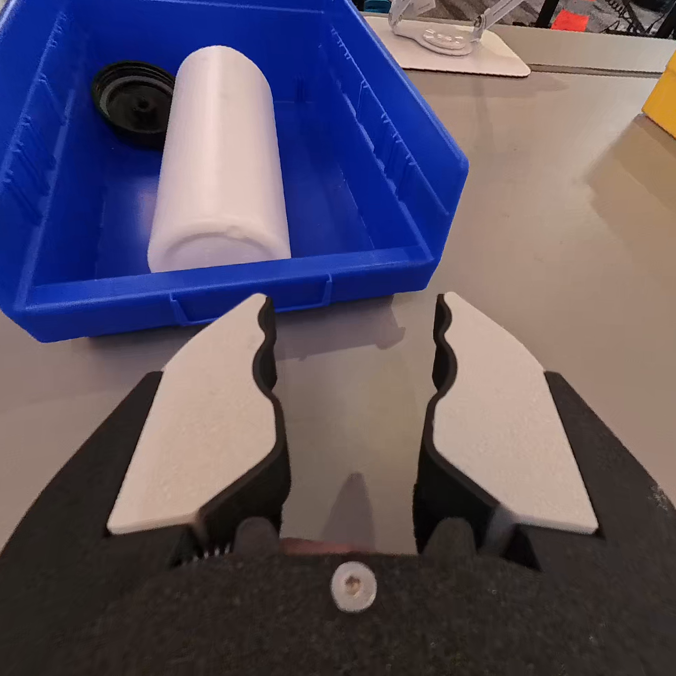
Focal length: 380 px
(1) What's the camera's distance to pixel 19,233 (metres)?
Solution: 0.180 m
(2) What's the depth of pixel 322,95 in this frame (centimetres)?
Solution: 35.4 cm
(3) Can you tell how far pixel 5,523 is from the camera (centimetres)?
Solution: 17.0 cm
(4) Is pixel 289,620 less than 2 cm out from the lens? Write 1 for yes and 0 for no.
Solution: 0
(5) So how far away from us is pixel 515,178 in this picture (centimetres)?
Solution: 35.3 cm
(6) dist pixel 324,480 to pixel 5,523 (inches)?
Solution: 5.3 in
